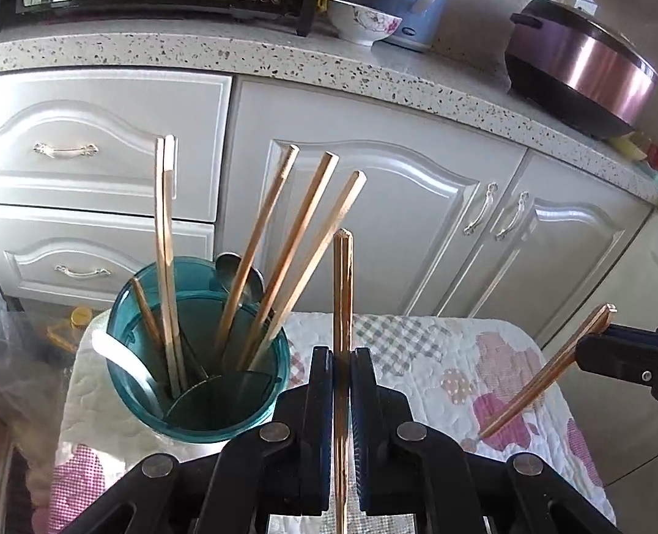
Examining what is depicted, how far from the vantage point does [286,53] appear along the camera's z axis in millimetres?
378

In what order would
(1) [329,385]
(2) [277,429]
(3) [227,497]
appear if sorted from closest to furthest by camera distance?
(3) [227,497]
(2) [277,429]
(1) [329,385]

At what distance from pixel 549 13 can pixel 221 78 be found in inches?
25.08

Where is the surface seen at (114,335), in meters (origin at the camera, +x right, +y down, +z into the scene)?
(-0.135, 0.043, 0.207)

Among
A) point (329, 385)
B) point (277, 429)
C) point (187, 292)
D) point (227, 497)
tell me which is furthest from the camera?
point (187, 292)

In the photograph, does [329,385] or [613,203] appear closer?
[329,385]

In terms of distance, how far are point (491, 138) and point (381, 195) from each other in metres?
0.188

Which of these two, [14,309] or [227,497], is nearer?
[227,497]

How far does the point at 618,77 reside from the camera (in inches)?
18.64

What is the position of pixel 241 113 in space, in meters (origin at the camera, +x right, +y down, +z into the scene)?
(-0.112, -0.194, 0.441)

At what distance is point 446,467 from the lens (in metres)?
0.068

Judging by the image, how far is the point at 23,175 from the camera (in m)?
0.416

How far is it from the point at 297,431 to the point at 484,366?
16.55 inches

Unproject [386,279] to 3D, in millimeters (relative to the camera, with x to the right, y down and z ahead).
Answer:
(105, 23, 683)

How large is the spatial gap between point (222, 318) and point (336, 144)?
0.319 m

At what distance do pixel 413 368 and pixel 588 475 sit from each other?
0.279m

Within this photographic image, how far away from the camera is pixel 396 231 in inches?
23.92

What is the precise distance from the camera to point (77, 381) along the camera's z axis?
11.48 inches

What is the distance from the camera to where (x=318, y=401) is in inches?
3.69

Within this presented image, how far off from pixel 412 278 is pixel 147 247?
46.5 cm

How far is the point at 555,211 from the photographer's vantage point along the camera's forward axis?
608 mm

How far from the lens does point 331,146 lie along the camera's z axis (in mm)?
490

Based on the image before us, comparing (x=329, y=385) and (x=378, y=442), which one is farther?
(x=329, y=385)
